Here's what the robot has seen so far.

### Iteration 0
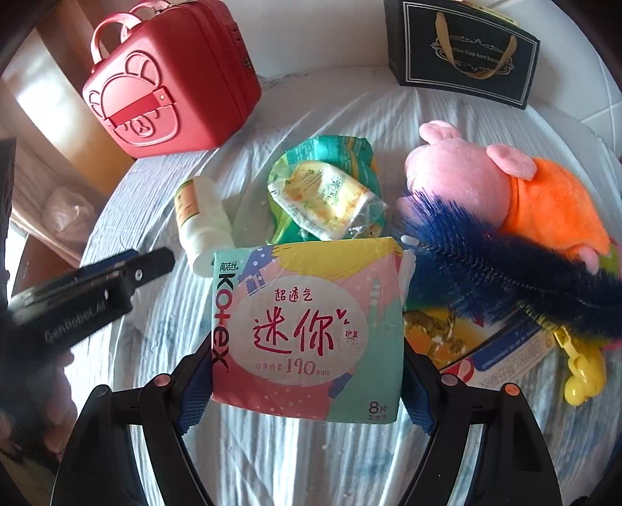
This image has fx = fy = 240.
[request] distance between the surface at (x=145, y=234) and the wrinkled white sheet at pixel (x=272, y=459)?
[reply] 30.4 cm.

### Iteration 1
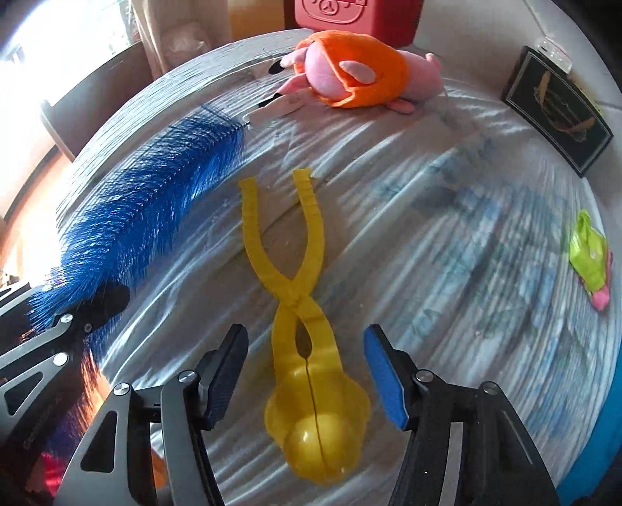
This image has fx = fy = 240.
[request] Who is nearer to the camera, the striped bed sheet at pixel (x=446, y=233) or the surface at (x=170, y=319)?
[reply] The surface at (x=170, y=319).
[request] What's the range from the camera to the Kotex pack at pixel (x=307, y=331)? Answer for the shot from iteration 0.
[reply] 8.4 cm.
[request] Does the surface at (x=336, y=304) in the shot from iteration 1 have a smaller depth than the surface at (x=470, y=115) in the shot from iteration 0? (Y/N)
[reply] Y.

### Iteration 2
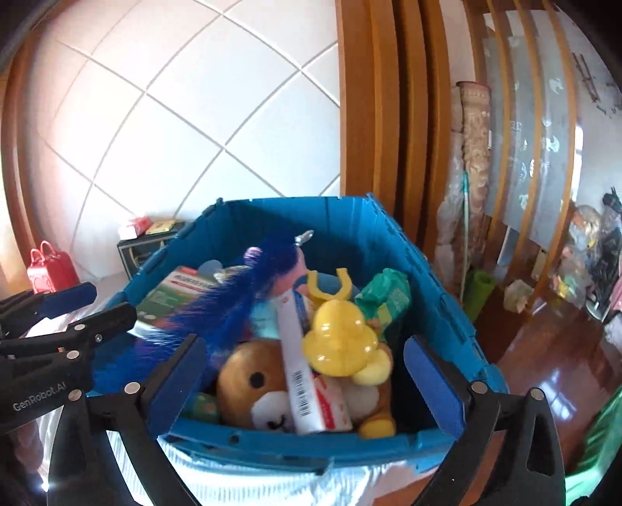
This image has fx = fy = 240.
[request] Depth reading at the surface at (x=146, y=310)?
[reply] 20.3 cm.
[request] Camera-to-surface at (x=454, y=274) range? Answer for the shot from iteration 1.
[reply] 15.2 cm.
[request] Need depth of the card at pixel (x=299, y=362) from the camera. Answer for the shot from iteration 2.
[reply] 17.3 cm.
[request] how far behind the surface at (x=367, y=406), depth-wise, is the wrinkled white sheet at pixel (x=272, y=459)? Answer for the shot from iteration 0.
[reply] 6.6 cm.
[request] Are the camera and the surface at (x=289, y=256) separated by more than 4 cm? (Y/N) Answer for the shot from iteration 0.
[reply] Y.
